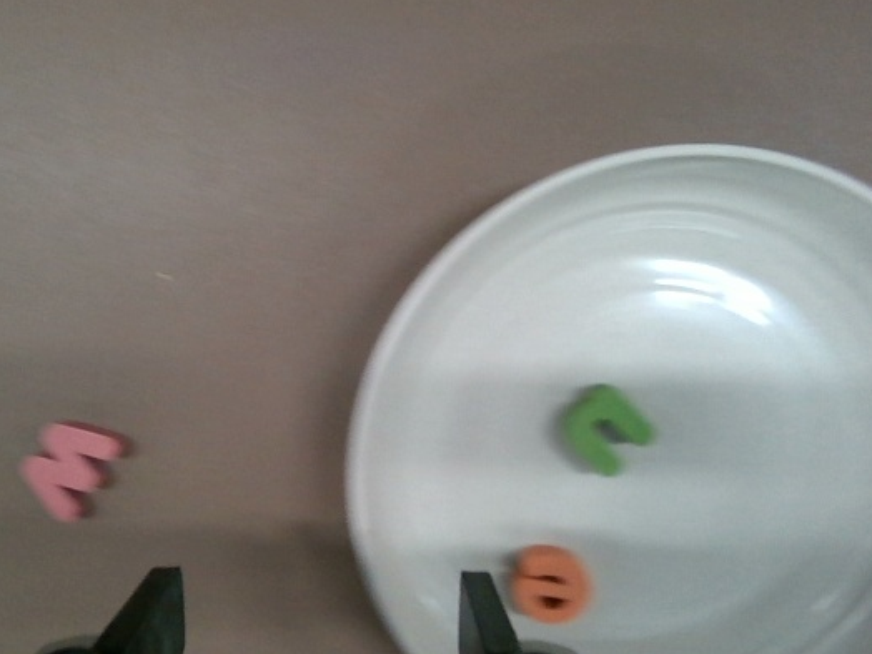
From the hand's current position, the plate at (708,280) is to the right.
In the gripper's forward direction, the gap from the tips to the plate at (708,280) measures 48 millimetres.
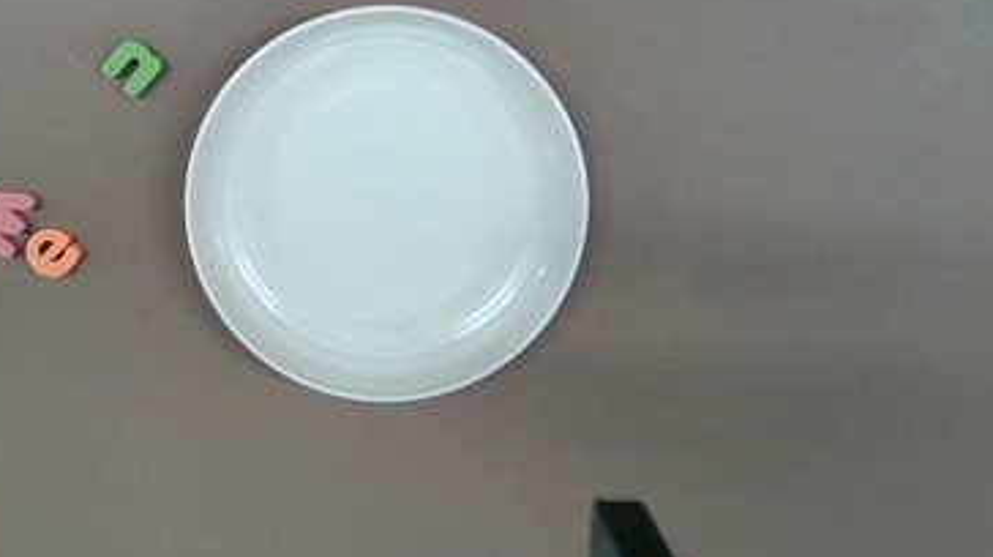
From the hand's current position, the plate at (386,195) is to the right.
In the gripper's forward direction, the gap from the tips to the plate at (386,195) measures 374 millimetres.
